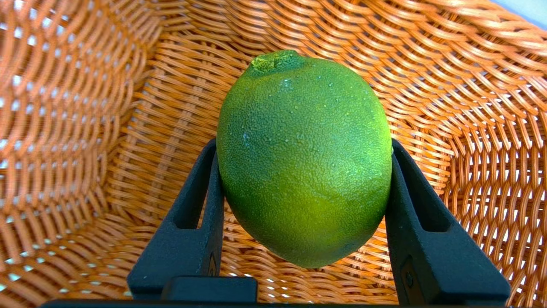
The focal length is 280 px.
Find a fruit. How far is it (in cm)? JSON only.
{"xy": [304, 138], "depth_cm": 8.4}
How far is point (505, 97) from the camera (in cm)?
16.2
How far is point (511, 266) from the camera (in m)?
0.163
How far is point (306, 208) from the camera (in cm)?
8.7
